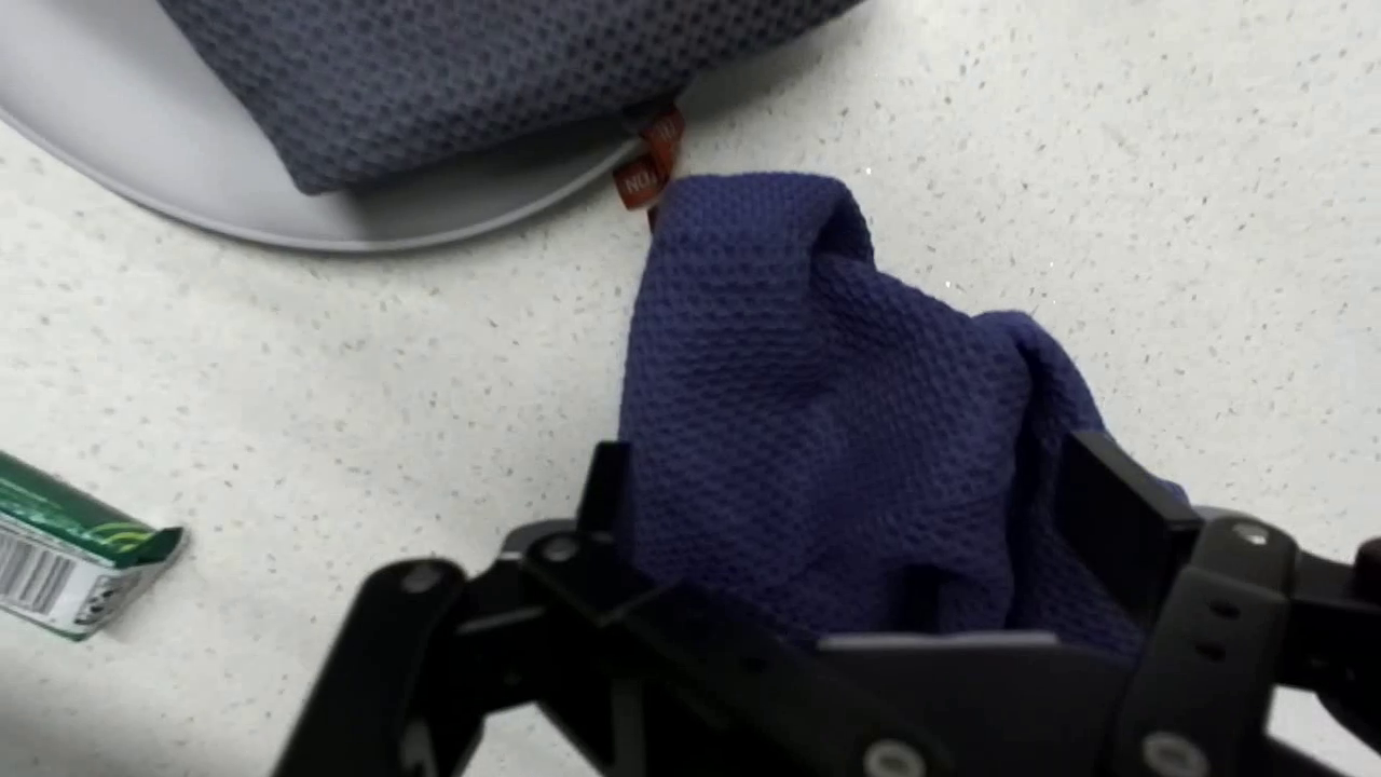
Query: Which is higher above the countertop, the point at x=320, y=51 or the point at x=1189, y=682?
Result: The point at x=1189, y=682.
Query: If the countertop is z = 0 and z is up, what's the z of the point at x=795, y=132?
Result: 0 millimetres.
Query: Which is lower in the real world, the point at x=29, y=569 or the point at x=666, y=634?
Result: The point at x=29, y=569.
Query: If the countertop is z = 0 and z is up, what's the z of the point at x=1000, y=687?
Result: 198 millimetres.
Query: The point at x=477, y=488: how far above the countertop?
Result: 0 millimetres.
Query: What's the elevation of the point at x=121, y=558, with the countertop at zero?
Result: 19 millimetres.
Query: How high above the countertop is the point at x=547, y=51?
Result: 44 millimetres.
